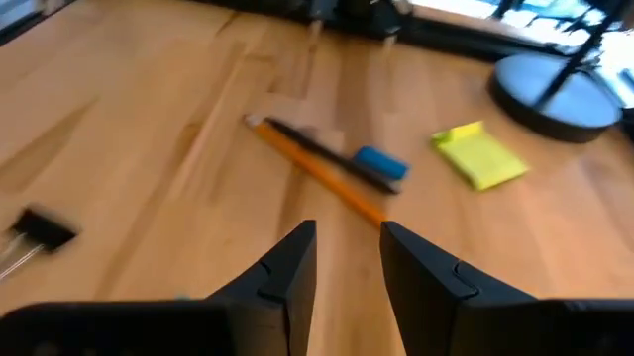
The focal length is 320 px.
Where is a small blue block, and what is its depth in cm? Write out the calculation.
Location: (369, 157)
Edges: (358, 151), (405, 174)
Apparent size = sqrt((405 - 358)**2 + (174 - 151)**2) = 52 px
Actual size ~ 4.8 cm
Depth = focal length * actual size / apparent size = 320 * 4.8 / 52 = 29.5 cm
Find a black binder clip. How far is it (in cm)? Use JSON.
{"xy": [38, 230], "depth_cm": 20.2}
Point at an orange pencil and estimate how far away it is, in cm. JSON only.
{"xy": [289, 148], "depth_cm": 29.4}
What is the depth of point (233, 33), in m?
0.419
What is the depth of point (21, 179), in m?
0.233
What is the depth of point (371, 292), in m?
0.223
